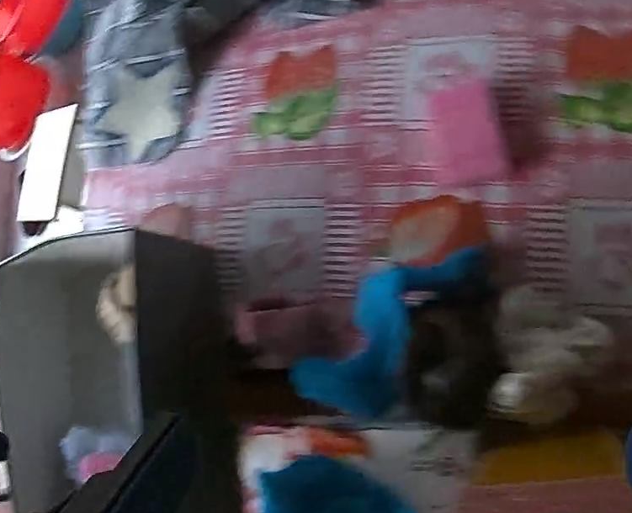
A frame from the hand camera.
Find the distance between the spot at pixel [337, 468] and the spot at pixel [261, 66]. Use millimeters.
332 mm
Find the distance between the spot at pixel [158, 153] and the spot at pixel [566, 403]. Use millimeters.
402 mm
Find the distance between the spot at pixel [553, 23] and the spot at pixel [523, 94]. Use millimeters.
65 mm
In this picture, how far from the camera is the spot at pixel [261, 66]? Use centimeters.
43.3 cm
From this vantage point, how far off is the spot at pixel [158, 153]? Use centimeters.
47.1 cm
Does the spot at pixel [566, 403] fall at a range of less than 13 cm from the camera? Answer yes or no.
no
